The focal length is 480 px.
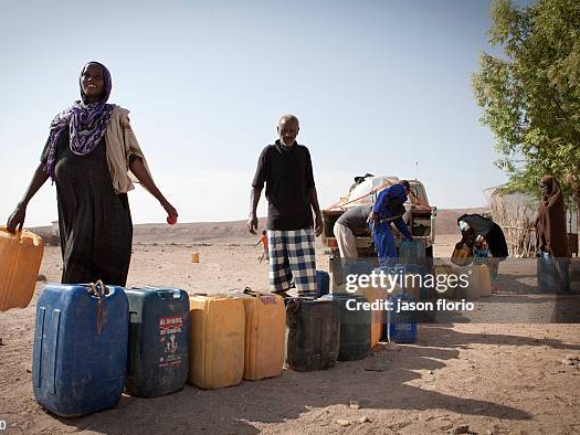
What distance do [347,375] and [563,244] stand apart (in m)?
5.89

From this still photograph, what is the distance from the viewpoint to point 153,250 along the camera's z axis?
32.1 meters

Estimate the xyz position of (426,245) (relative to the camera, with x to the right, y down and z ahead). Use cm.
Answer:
(267, 55, 946)

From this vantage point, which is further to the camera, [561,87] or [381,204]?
[561,87]

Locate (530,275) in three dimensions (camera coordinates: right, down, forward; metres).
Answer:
(6.32, 1.53, 12.82)

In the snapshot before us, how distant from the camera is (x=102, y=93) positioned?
3.55 meters

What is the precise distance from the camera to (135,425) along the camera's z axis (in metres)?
2.70

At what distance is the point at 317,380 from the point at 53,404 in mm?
1917

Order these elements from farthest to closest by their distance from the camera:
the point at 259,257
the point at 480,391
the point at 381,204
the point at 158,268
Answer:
the point at 259,257 > the point at 158,268 > the point at 381,204 > the point at 480,391

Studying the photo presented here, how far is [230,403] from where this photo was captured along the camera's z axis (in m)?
3.15

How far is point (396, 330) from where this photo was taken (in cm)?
523

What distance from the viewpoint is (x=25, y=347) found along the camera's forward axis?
4.41m

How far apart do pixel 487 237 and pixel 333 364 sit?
618cm

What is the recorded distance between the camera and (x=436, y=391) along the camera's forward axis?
3.51m

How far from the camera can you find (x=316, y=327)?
3986mm

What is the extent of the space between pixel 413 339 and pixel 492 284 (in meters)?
4.89

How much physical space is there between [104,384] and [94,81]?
2141 millimetres

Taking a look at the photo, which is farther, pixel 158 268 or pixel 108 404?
pixel 158 268

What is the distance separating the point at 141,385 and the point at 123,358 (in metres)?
0.29

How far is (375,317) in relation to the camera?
5023 millimetres

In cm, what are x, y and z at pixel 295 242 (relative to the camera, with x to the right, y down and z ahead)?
(5, 23, 449)

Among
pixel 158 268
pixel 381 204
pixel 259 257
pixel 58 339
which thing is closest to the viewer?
pixel 58 339

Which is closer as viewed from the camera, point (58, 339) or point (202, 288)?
point (58, 339)
